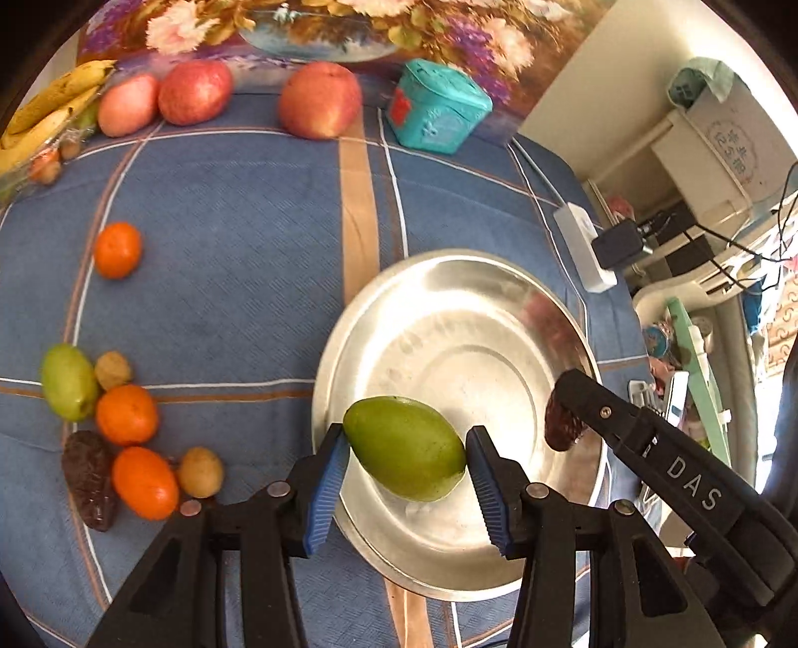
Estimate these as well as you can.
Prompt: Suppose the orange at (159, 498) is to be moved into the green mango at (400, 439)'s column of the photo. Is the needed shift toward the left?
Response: no

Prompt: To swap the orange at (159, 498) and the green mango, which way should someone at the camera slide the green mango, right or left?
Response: left

